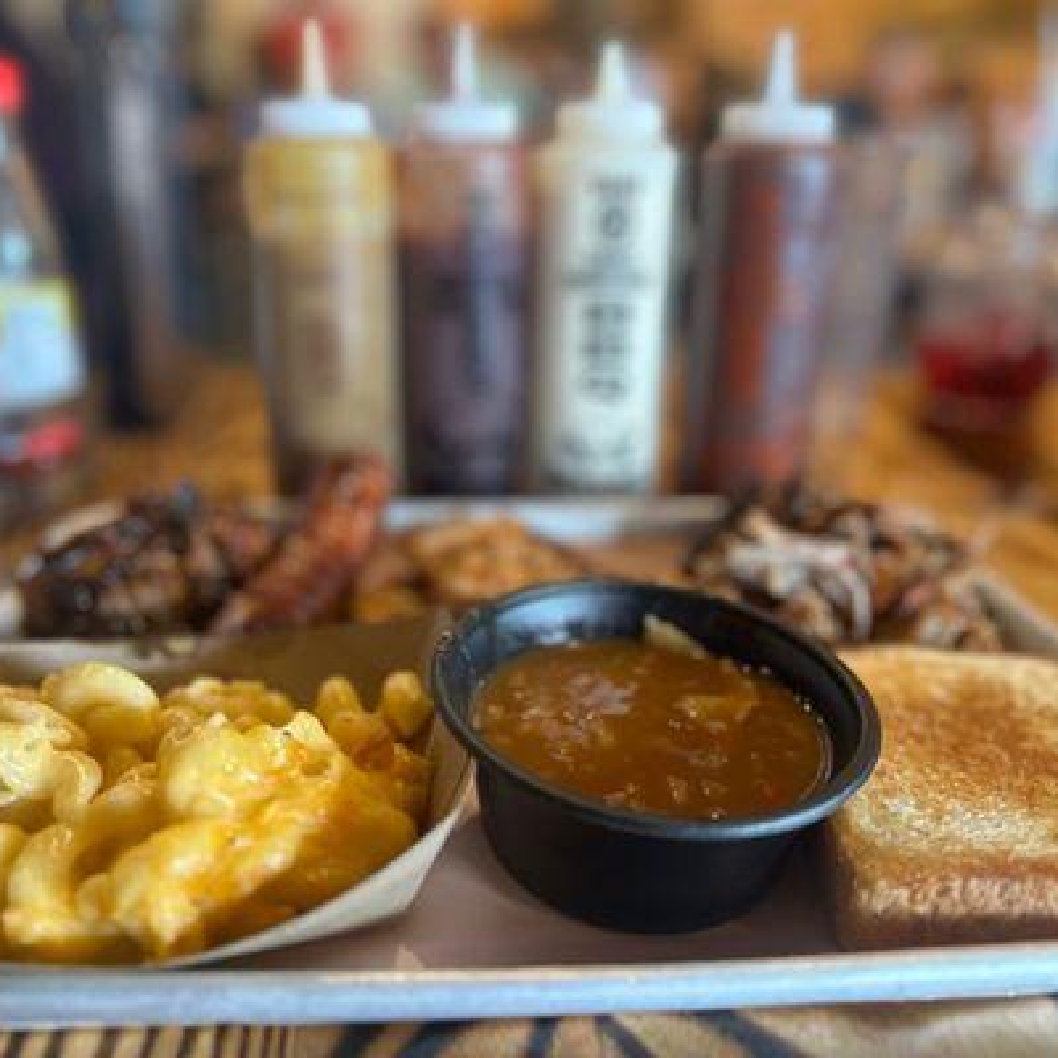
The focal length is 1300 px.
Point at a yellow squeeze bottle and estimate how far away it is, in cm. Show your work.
Position in the image: (326, 276)
Opposite edges: (310, 22), (337, 450)
Size in pixels = √((337 - 310)² + (450 - 22)²) = 429 px
Actual size ≈ 19.1 cm
Depth = focal length × actual size / size in pixels = 1300 × 19.1 / 429 = 57.9 cm
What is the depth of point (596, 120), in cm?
54.7
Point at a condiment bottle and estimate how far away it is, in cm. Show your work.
Position in the image: (464, 286)
Opposite edges: (464, 27), (464, 488)
Size in pixels = 488 - 27 = 461 px
Actual size ≈ 20.6 cm
Depth = focal length × actual size / size in pixels = 1300 × 20.6 / 461 = 58.1 cm
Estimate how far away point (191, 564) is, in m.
0.493
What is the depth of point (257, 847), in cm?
35.3
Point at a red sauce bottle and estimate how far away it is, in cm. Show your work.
Position in the image: (763, 286)
Opposite edges: (741, 488), (784, 33)
Size in pixels = √((784 - 741)² + (488 - 33)²) = 457 px
Actual size ≈ 20.3 cm
Depth = focal length × actual size / size in pixels = 1300 × 20.3 / 457 = 57.7 cm
